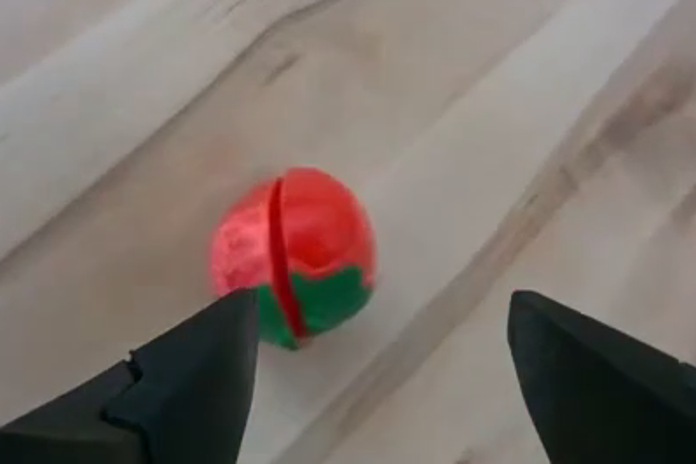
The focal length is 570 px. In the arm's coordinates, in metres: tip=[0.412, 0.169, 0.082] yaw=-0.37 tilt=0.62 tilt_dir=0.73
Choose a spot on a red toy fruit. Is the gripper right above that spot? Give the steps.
Red toy fruit: pixel (292, 252)
Spot straight below the gripper: (337, 315)
Error right in the picture ≈ -0.012 m
Error up in the picture ≈ 0.015 m
Picture right, in the arm's axes = (cos(yaw), sin(yaw)) = (cos(-0.37), sin(-0.37)) = (0.932, -0.362)
Picture up, in the arm's axes = (-sin(yaw), cos(yaw)) = (0.362, 0.932)
Move = error right × picture right + error up × picture up = -0.012 × (0.932, -0.362) + 0.015 × (0.362, 0.932) = (-0.006, 0.018) m
Goal = tip + move = (0.412, 0.169) + (-0.006, 0.018) = (0.406, 0.187) m
Length of the move = √((-0.006)² + 0.018²) = 0.019 m
Lined up (within 0.02 m)? 0.019 < 0.02, so yes
